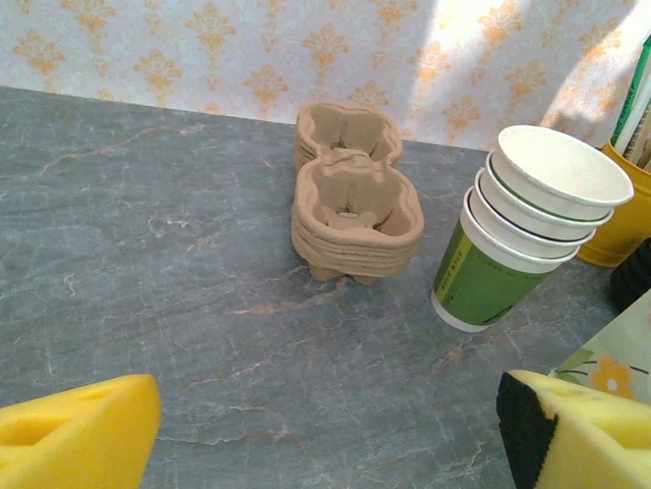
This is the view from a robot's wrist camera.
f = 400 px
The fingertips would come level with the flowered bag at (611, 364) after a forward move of eleven centimetres.
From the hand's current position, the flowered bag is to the right.
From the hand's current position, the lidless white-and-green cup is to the right.
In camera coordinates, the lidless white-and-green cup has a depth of thirty centimetres.
